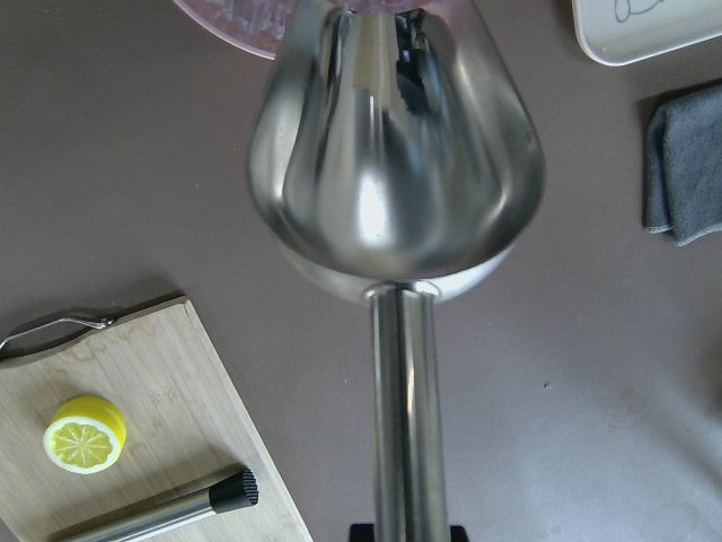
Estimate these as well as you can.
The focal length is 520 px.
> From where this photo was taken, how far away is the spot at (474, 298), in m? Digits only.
0.459
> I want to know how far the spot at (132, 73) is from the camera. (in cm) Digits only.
36.7
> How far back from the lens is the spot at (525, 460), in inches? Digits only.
20.9
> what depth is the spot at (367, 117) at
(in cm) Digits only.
12.7
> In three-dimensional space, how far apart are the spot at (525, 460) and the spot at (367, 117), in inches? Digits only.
19.4
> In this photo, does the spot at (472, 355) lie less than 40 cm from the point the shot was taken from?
no
